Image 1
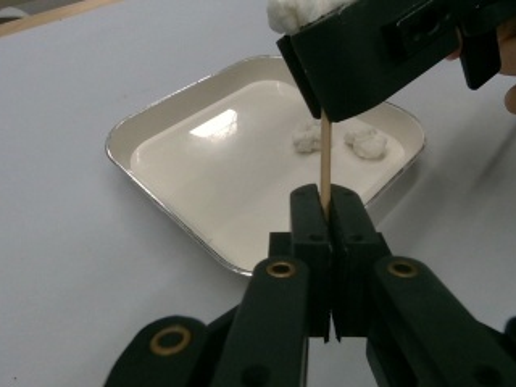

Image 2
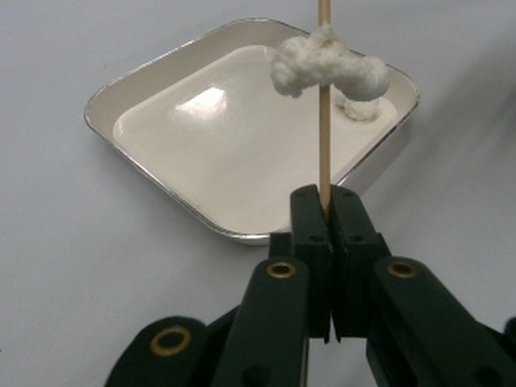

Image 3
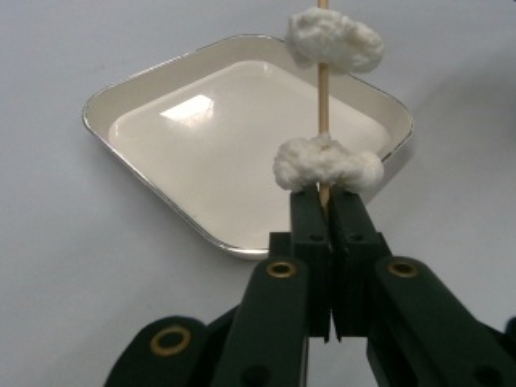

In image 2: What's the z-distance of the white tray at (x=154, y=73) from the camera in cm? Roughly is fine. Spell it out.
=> Twenty-three centimetres
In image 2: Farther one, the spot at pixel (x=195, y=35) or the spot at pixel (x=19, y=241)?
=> The spot at pixel (x=195, y=35)
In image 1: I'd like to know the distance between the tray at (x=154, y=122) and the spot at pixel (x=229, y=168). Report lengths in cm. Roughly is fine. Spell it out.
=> Six centimetres
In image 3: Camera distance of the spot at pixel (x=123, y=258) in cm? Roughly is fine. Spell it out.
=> Sixteen centimetres
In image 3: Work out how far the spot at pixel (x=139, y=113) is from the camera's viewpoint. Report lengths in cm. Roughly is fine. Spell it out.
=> Twenty-three centimetres
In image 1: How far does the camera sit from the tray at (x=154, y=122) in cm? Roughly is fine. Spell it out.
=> Twenty-three centimetres
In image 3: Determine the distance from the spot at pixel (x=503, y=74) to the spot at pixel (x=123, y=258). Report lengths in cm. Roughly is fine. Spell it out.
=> Thirty-two centimetres
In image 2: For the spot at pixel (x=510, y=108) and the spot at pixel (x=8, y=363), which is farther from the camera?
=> The spot at pixel (x=510, y=108)
